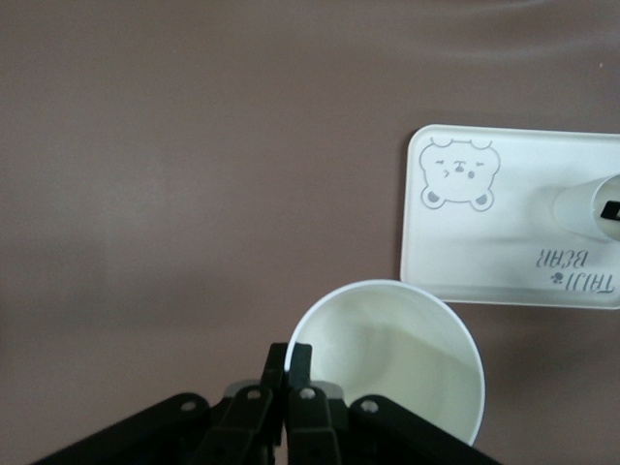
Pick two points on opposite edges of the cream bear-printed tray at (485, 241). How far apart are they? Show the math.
Actual size ≈ 22.2 cm
Edge pixels: (509, 303), (517, 130)
Apparent size = sqrt((517 - 509)^2 + (303 - 130)^2) = 173 px
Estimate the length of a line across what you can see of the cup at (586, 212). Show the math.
Actual size ≈ 6.1 cm
Edge pixels: (586, 182), (586, 235)
Apparent size = 235 - 182 = 53 px
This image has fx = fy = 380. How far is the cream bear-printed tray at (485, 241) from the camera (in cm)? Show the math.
Depth = focal length * actual size / apparent size = 380 * 22.2 / 173 = 48.8 cm
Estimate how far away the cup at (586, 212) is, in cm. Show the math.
Depth = focal length * actual size / apparent size = 380 * 6.1 / 53 = 43.7 cm
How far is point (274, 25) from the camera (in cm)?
46.9
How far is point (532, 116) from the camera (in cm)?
47.5
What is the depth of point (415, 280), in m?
0.483
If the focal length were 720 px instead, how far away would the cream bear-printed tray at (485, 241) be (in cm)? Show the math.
Depth = focal length * actual size / apparent size = 720 * 22.2 / 173 = 92.4 cm
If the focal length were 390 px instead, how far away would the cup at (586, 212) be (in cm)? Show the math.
Depth = focal length * actual size / apparent size = 390 * 6.1 / 53 = 44.9 cm
